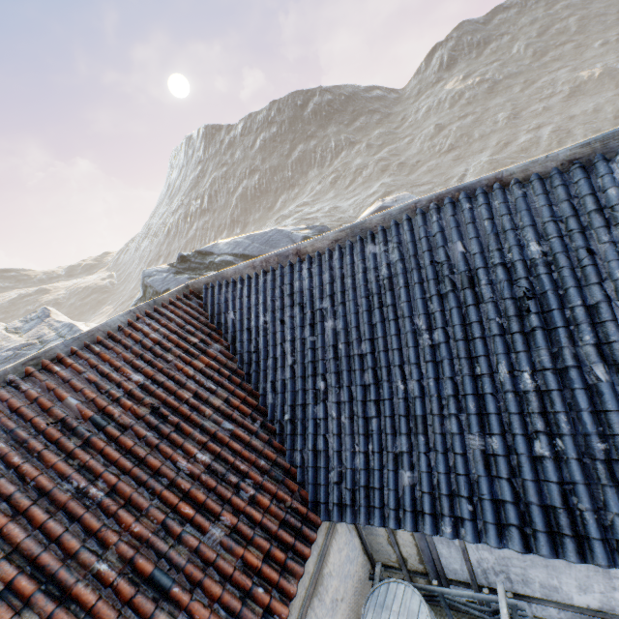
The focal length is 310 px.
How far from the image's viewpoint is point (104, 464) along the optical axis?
3510 millimetres

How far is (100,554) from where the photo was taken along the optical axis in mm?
2916

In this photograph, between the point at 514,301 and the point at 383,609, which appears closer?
the point at 514,301

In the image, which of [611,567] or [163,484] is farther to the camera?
[163,484]

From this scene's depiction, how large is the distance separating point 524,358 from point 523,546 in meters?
1.72

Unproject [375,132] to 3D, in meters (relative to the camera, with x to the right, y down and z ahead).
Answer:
(16.50, -43.95, 77.06)

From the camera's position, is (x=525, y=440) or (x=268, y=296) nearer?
(x=525, y=440)

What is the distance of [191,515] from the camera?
3.38 metres

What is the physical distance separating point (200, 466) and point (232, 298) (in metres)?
2.93

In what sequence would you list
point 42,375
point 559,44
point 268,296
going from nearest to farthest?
point 42,375
point 268,296
point 559,44

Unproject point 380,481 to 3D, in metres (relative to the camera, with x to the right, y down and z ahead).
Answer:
(0.83, 2.01, 3.62)

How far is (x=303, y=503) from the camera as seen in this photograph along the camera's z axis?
395cm

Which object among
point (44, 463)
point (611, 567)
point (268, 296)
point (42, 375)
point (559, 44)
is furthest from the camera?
point (559, 44)

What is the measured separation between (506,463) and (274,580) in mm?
2642

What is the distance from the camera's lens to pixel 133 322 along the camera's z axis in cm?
524

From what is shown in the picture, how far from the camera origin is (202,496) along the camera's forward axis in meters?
3.56

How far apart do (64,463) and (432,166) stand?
59717 millimetres

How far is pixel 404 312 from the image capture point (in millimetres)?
4004

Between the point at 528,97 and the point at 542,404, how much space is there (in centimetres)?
7528

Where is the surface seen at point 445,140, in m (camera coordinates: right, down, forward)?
(25.07, -31.13, 57.09)

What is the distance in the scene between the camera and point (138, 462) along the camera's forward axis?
365cm

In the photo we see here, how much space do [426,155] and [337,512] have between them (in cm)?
6607

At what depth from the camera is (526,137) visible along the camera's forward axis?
44.0m
